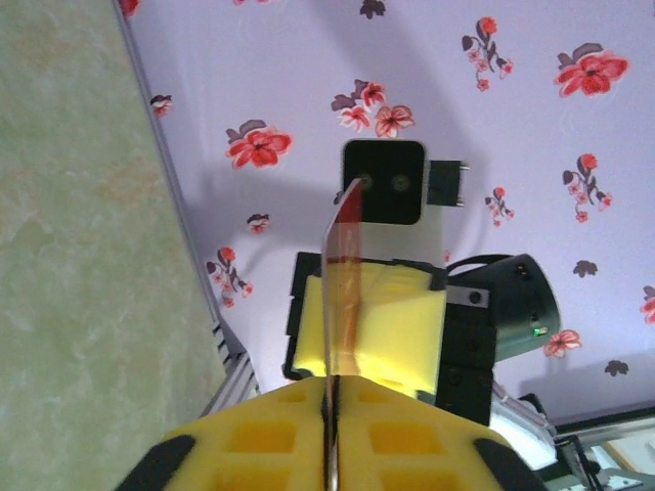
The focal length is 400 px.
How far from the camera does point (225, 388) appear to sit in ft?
2.141

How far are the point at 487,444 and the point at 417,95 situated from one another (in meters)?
0.698

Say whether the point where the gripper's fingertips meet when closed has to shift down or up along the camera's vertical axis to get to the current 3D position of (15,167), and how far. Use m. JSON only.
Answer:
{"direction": "up", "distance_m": 0.098}

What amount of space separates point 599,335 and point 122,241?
2.618ft

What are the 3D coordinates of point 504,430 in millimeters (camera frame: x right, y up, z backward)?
(162, -170, -367)

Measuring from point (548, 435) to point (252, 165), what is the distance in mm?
591

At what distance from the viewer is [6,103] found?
1.171ft

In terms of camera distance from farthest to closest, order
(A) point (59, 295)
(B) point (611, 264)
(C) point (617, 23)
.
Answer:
(B) point (611, 264) → (C) point (617, 23) → (A) point (59, 295)

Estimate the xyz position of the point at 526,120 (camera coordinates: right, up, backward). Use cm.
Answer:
(33.7, 21.2, -67.5)

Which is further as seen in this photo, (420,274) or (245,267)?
(245,267)

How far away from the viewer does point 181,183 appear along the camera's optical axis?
0.741 m

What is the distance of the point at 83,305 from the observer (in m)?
0.389

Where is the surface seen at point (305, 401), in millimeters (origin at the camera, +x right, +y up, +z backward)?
(-4, -30, -76)

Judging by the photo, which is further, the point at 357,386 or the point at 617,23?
the point at 617,23

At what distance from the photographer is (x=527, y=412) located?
40.9 cm

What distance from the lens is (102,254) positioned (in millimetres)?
436

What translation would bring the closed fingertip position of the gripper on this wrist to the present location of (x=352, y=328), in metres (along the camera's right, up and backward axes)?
(0.006, 0.005, -0.025)

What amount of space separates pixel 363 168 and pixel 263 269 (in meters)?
0.580

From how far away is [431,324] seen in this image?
13.1 cm

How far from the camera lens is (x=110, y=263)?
1.457ft

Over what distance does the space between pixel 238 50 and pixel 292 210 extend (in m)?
0.291

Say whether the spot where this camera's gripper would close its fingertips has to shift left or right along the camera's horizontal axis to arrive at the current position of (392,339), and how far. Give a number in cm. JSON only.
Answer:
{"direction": "right", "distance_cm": 1.9}

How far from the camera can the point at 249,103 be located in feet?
2.322

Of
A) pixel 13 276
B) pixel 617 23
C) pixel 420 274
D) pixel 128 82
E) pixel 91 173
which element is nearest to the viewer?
pixel 420 274

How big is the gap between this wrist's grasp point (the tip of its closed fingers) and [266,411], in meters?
0.027

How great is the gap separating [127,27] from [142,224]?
0.360 metres

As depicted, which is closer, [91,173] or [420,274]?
[420,274]
